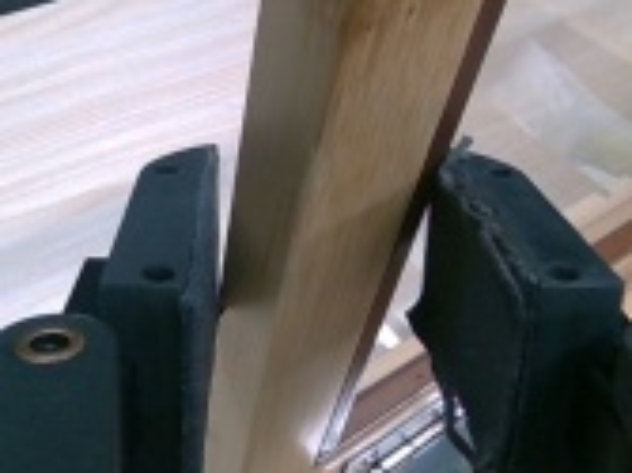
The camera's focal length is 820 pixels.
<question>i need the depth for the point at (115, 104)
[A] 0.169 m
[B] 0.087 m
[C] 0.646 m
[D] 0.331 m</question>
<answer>[D] 0.331 m</answer>
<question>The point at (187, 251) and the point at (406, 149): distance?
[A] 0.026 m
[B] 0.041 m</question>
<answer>[A] 0.026 m</answer>
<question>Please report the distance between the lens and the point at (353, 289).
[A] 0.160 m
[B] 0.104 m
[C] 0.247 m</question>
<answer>[B] 0.104 m</answer>
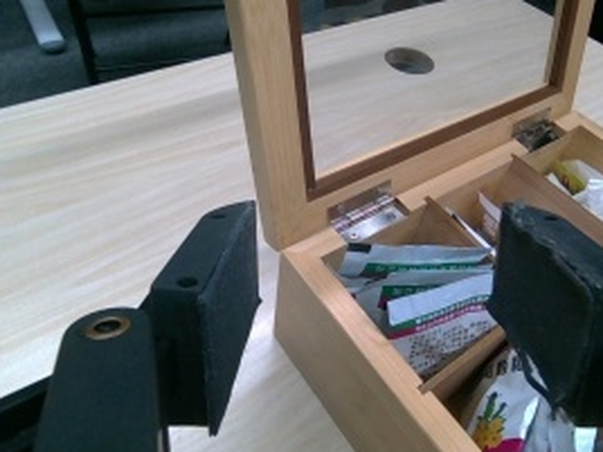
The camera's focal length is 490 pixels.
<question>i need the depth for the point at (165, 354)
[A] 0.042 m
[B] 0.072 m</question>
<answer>[B] 0.072 m</answer>
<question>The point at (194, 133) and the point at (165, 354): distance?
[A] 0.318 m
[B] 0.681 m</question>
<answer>[A] 0.318 m</answer>
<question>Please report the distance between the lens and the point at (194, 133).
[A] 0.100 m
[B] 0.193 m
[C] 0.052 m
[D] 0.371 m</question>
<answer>[D] 0.371 m</answer>
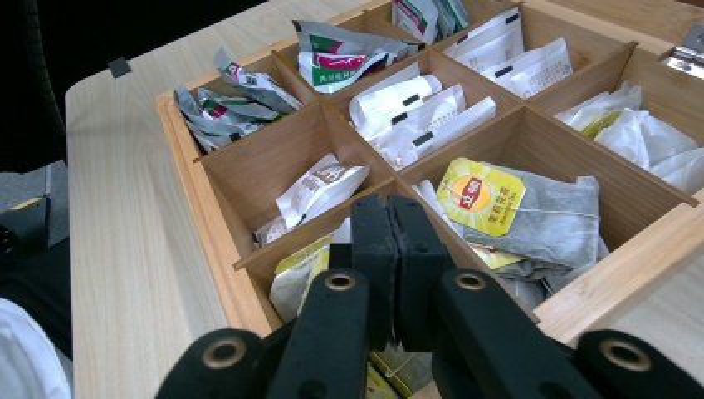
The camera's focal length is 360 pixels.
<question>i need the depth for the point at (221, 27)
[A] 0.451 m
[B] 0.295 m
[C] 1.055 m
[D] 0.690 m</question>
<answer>[A] 0.451 m</answer>
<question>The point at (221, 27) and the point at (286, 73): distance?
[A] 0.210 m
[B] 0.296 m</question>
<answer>[B] 0.296 m</answer>
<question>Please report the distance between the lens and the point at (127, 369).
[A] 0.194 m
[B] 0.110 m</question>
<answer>[A] 0.194 m</answer>
